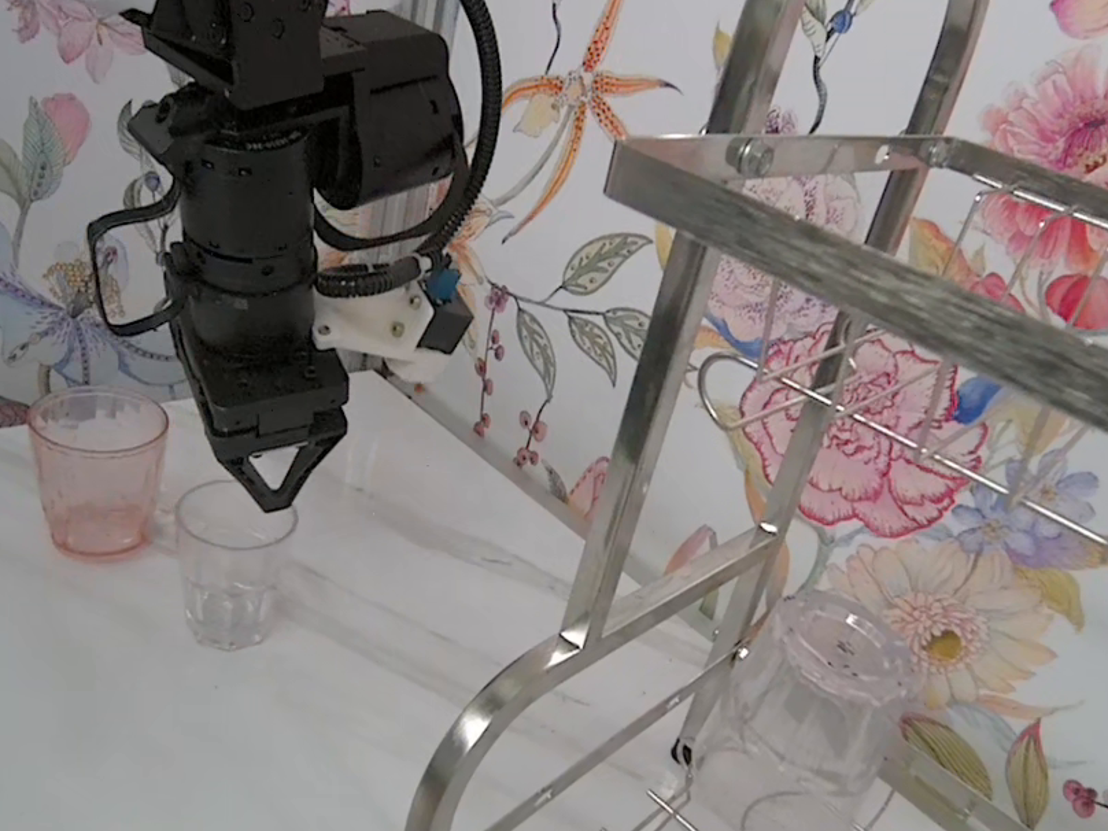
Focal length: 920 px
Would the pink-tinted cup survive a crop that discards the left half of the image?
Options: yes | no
no

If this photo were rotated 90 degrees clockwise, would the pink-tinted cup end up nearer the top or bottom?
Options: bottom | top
top

